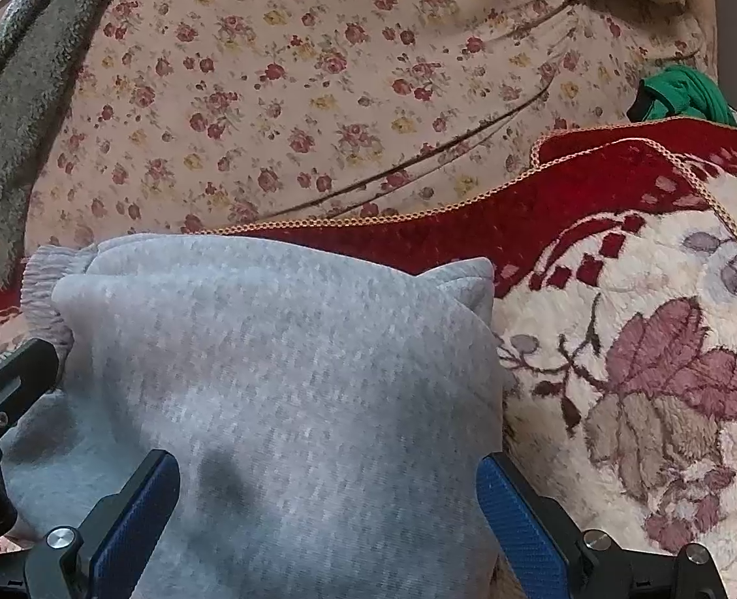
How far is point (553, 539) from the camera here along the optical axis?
0.07m

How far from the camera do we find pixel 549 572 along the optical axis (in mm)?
62

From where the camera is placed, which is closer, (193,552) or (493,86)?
(193,552)

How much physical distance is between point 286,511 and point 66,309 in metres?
0.14

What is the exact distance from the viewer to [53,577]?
0.04 meters

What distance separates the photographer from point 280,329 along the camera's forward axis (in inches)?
5.97

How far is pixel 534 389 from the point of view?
0.27 m

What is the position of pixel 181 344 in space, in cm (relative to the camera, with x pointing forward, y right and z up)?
(14.2, -7.2, -1.6)

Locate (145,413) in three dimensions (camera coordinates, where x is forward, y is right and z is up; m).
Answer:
(0.134, -0.087, -0.043)

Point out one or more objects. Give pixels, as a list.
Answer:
- green cloth (686, 91)

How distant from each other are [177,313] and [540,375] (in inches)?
10.06

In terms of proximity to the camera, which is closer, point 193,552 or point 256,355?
point 193,552

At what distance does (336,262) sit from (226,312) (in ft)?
0.19

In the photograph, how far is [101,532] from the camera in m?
0.06

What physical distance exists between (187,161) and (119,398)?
0.40 meters

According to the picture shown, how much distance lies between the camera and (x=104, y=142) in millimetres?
450

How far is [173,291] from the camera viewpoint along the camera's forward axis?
15.2 cm

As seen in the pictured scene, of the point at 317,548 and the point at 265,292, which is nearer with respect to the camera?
the point at 317,548
